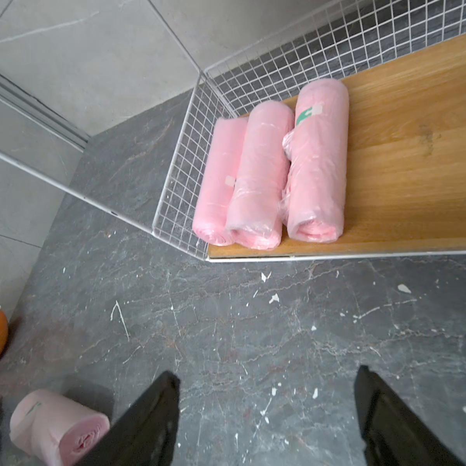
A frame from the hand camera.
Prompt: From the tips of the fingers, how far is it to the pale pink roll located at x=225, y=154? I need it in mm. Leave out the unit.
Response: 230

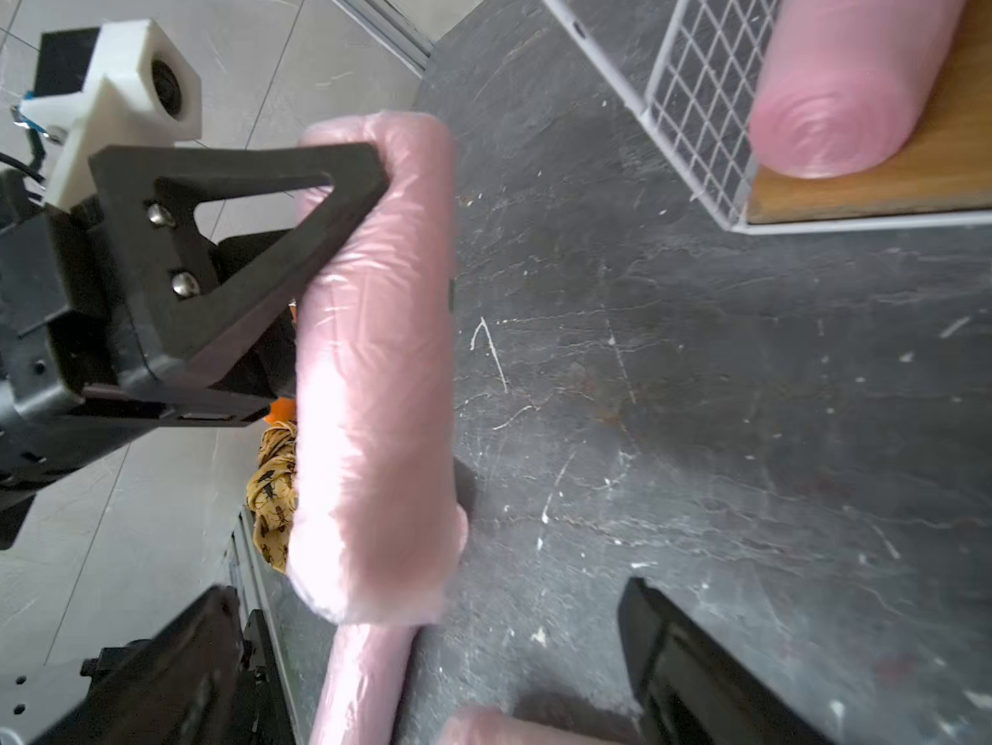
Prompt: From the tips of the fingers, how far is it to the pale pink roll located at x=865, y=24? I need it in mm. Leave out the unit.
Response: 190

